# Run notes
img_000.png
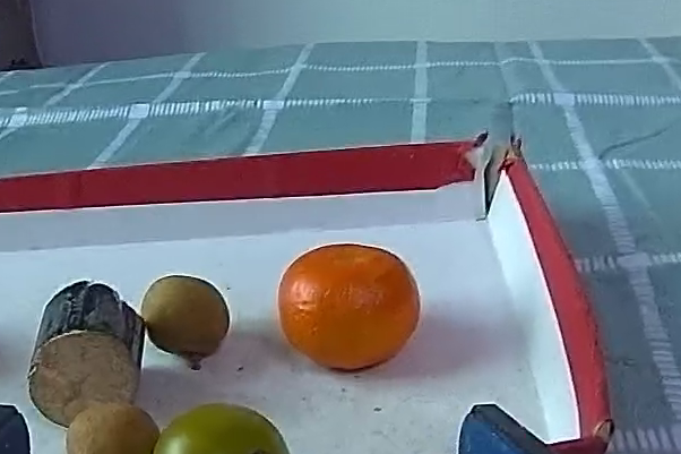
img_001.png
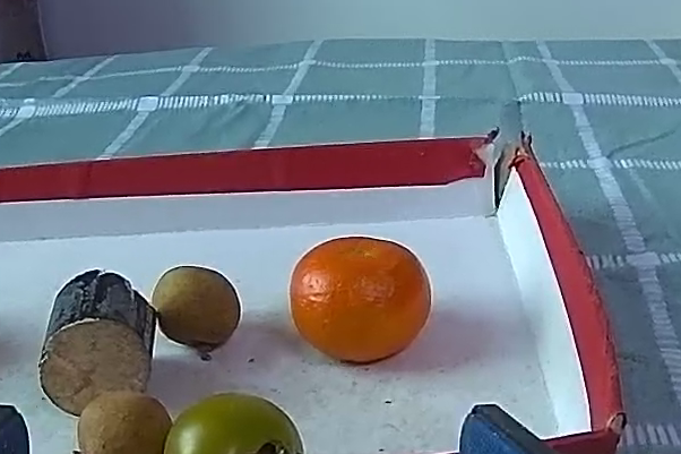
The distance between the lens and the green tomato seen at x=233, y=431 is 20 centimetres.
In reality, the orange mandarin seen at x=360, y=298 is 5 centimetres wide.
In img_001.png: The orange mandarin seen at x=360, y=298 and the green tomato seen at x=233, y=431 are 7 centimetres apart.
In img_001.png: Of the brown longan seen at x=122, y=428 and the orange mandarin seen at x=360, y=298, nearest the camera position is the brown longan.
